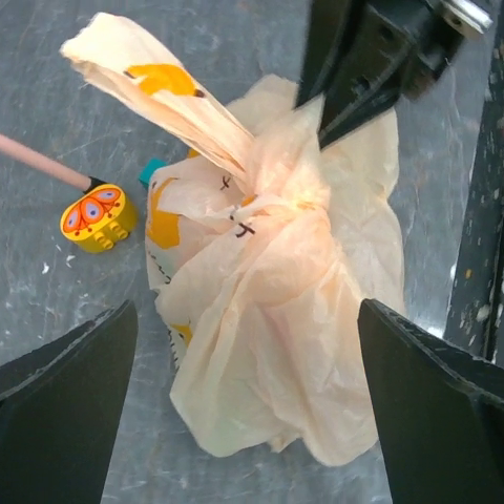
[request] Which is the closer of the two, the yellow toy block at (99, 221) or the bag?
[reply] the bag
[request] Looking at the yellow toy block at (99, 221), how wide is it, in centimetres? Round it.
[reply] 6cm
